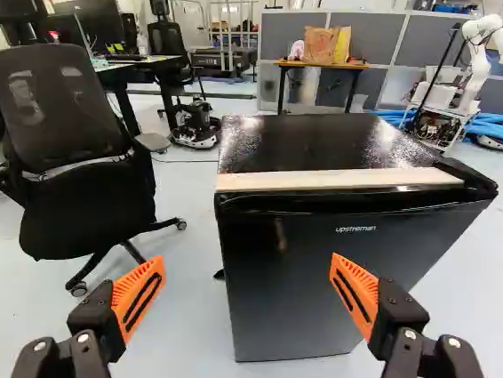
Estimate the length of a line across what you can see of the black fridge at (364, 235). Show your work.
Actual span ≈ 45.0 cm
Opposite edges: (219, 239), (462, 233)
Apparent span = √((462 - 219)² + (239 - 233)²) = 243 px
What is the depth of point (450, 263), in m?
1.17
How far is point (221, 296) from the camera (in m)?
1.04
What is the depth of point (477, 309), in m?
0.97
